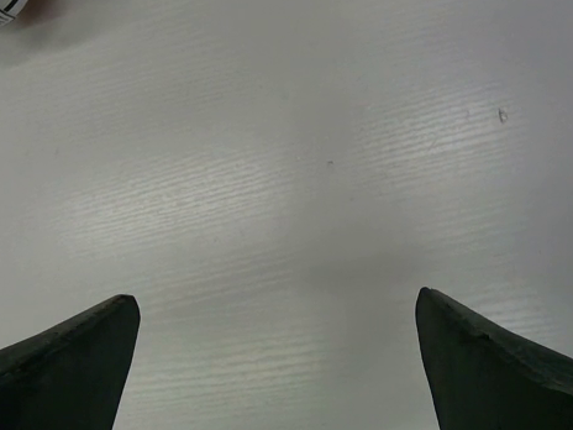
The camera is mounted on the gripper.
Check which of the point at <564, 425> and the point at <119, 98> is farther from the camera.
The point at <119, 98>
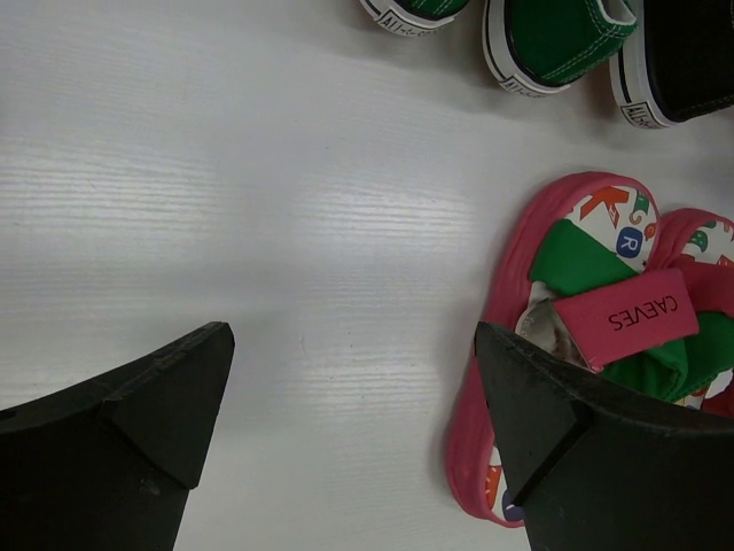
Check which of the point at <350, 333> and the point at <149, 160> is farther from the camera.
The point at <350, 333>
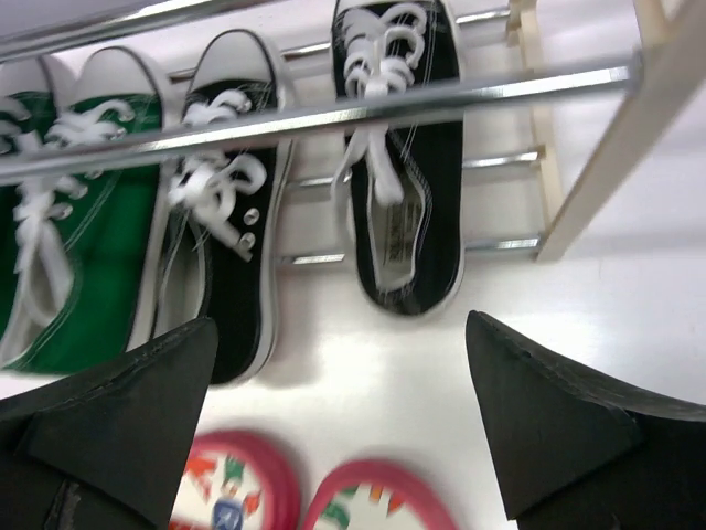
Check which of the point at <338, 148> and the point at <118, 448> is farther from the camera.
The point at <338, 148>
